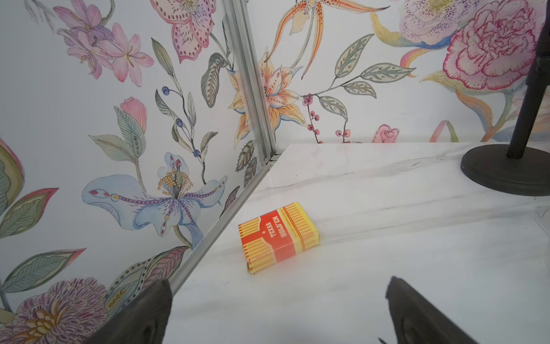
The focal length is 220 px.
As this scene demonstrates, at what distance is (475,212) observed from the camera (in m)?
0.270

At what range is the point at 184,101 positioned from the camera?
37.3cm

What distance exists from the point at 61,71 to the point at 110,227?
17.2cm

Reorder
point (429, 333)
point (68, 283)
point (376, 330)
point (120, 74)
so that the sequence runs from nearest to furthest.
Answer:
point (429, 333)
point (376, 330)
point (68, 283)
point (120, 74)

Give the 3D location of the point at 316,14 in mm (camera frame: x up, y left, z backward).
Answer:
(278, -78, -410)

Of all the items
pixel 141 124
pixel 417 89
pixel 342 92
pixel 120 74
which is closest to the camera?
pixel 120 74

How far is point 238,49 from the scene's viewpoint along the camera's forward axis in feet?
1.567

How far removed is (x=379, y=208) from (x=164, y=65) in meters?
0.373

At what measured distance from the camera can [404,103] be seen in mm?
421

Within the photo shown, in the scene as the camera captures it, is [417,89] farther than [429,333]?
Yes

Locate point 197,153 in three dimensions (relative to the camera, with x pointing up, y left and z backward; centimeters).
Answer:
(3.3, 13.9, -40.7)

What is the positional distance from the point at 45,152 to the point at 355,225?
35.4cm

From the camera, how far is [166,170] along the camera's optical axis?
1.158 feet

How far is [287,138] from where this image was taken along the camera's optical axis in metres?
0.569

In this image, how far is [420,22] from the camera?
1.165 ft

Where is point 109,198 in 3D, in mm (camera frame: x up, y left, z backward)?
(-30, 206, -284)

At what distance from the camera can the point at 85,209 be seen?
0.262m

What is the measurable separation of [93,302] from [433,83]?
589 millimetres

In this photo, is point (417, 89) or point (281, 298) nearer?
point (281, 298)

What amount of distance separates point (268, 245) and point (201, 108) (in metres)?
0.267

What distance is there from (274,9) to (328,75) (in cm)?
16.1

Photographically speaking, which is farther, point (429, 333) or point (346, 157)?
point (346, 157)

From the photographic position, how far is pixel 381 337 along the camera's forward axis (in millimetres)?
187
